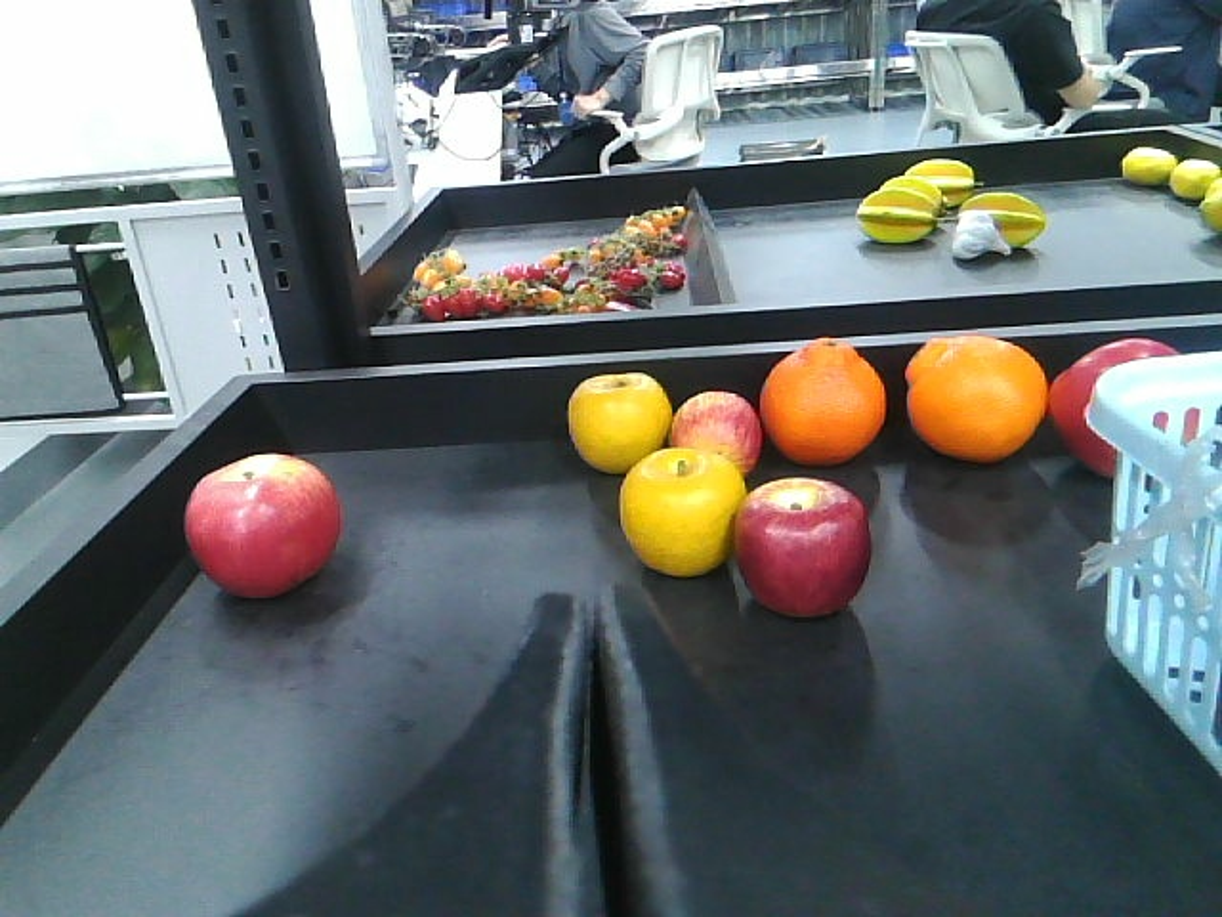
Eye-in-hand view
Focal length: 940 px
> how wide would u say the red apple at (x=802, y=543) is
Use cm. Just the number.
7.6
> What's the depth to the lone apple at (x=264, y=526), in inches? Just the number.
23.4
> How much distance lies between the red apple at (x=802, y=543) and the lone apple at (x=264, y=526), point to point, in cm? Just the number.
33.1
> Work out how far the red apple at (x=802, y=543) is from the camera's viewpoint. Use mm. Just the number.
537
